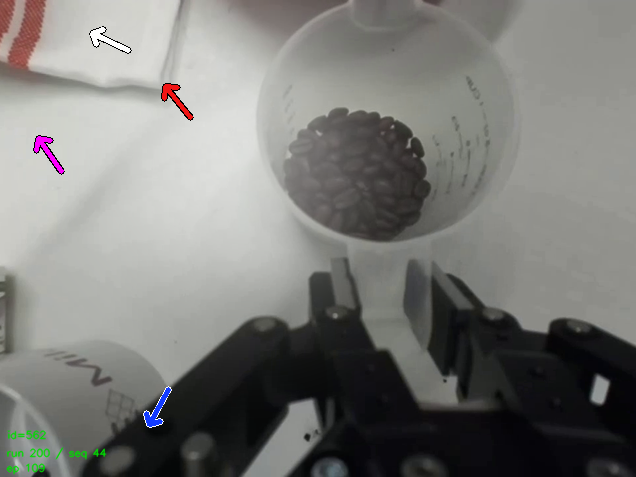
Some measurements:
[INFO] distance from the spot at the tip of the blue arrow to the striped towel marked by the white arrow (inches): 9
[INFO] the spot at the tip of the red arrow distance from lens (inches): 10
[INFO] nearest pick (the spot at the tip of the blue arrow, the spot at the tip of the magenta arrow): spot at the tip of the blue arrow
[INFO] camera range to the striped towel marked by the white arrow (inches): 10
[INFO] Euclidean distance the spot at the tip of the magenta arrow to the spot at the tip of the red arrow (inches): 3
